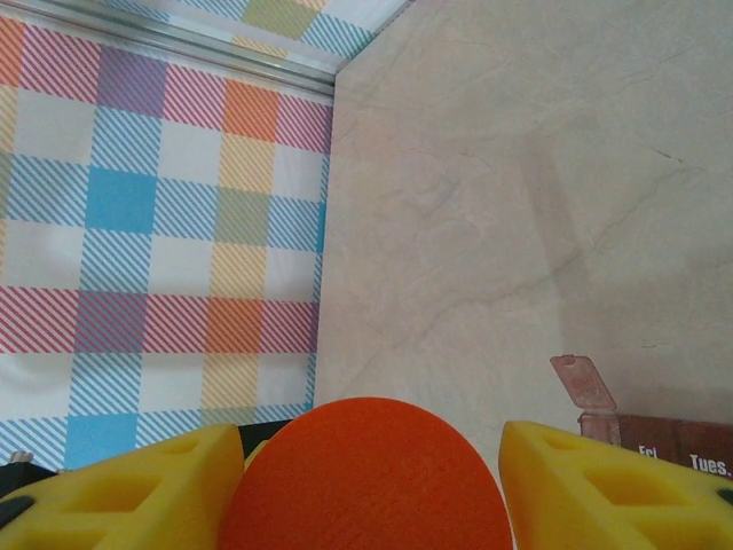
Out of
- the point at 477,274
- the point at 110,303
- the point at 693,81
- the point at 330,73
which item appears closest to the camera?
the point at 693,81

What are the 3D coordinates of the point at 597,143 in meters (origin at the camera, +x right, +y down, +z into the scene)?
(0.163, -0.091, 0.307)

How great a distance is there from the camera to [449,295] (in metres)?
0.437

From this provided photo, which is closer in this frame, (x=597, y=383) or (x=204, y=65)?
(x=597, y=383)

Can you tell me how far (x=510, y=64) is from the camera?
15.21 inches

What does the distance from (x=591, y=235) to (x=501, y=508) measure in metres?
0.272

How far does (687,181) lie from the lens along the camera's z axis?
0.835 ft

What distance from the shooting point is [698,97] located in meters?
0.254

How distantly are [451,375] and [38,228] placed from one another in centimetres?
57.0

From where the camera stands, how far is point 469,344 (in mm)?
406

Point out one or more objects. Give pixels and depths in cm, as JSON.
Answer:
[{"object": "cap", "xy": [364, 476], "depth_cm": 8.2}]

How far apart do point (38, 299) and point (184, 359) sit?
209mm

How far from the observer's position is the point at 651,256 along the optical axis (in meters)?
0.270

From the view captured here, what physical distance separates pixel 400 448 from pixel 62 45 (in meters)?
0.757

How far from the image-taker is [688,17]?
261 mm

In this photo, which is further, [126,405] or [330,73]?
[330,73]

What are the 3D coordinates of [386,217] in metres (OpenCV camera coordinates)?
(0.031, -0.073, 0.555)

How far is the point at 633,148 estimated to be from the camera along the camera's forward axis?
28.4 centimetres
